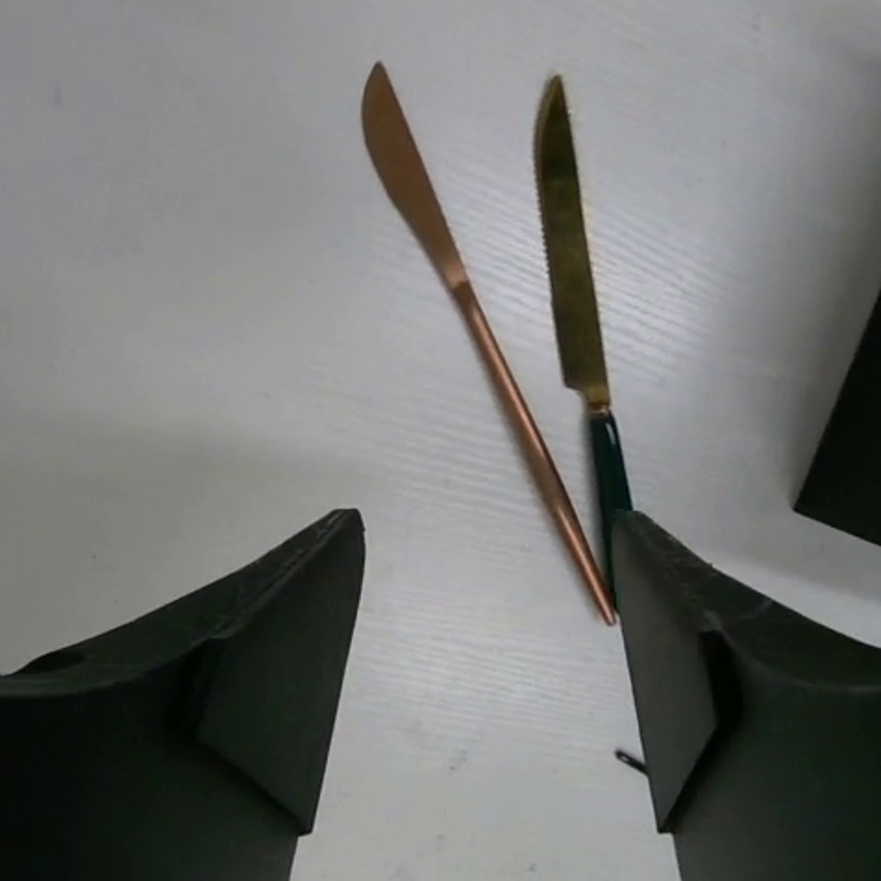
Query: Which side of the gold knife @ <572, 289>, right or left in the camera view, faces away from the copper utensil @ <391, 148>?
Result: right
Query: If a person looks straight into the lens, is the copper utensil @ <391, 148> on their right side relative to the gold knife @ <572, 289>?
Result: yes
